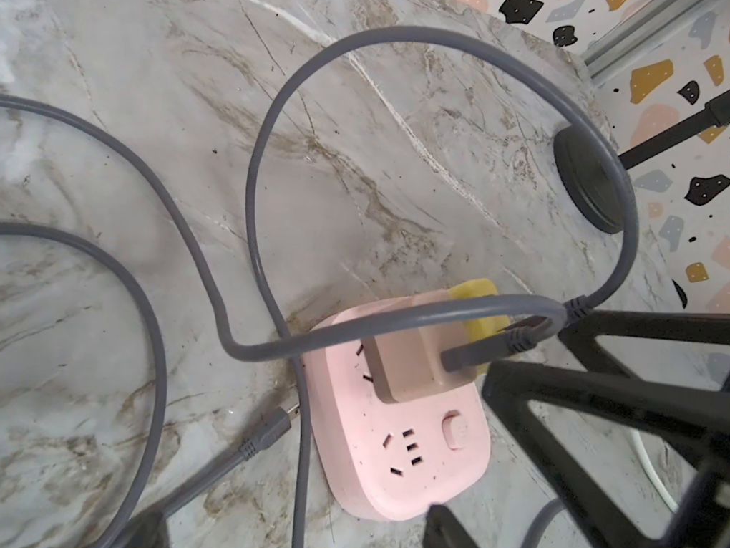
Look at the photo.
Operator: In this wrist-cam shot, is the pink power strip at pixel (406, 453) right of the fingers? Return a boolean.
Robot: true
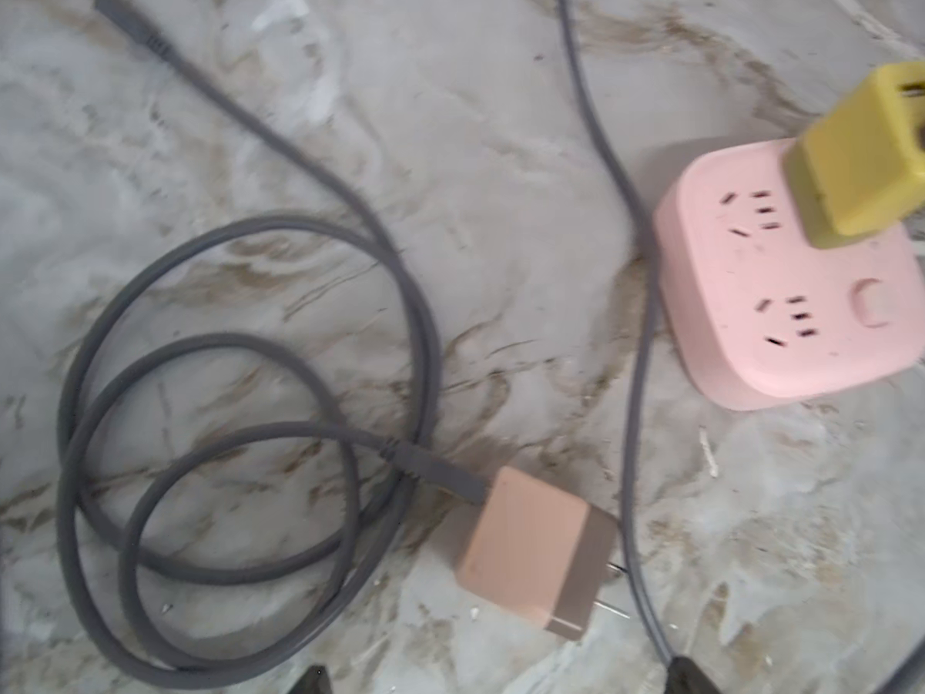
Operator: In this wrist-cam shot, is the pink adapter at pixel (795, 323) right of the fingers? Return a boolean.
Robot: true
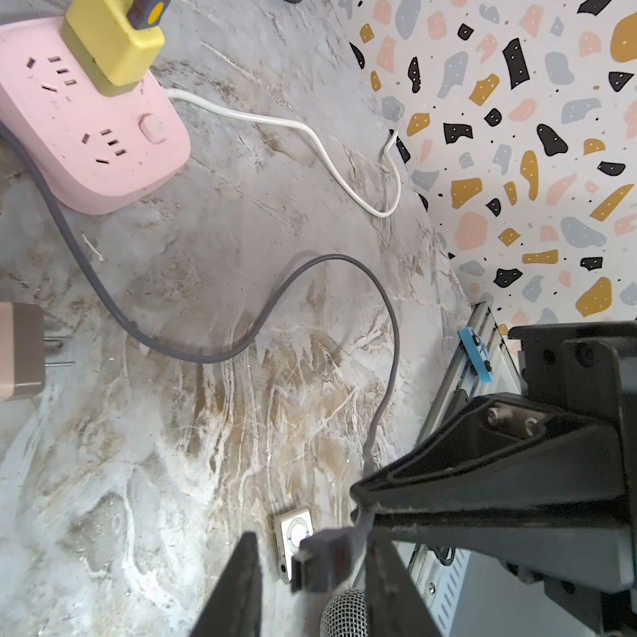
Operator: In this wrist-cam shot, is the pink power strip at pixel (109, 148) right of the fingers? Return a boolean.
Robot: false
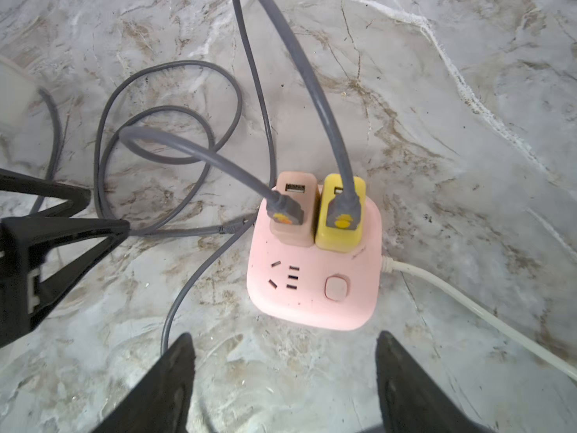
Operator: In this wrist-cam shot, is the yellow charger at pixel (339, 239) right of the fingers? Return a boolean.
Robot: true
